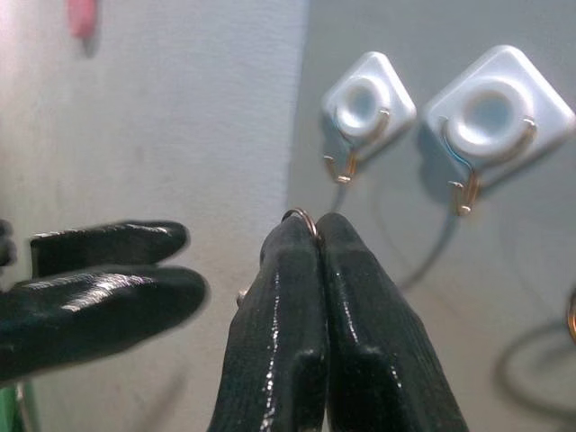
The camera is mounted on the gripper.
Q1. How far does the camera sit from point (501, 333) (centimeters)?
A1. approx. 14.5 cm

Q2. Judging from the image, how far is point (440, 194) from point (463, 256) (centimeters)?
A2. approx. 2.8 cm

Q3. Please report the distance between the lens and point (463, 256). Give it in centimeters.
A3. approx. 15.5 cm

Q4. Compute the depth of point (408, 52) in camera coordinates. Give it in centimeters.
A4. approx. 16.7 cm

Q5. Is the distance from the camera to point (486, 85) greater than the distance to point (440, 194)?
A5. no

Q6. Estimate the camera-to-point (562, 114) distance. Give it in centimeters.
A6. approx. 12.6 cm

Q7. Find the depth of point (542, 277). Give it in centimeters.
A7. approx. 13.4 cm

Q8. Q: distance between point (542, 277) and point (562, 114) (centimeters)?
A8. approx. 5.9 cm

